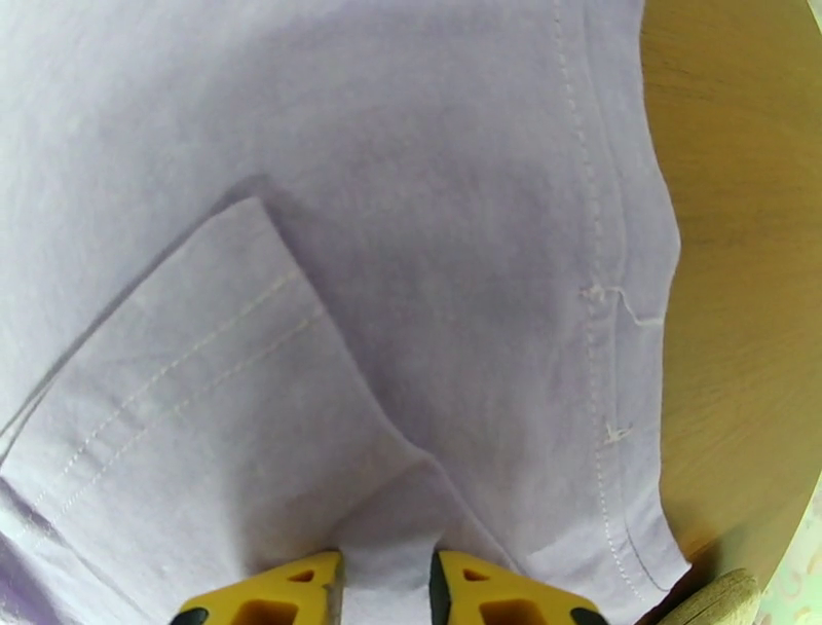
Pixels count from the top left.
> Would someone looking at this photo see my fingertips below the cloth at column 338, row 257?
Yes.
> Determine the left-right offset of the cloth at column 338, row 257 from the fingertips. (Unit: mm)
Left 12 millimeters.
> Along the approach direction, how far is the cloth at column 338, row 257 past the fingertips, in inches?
0.4 inches.
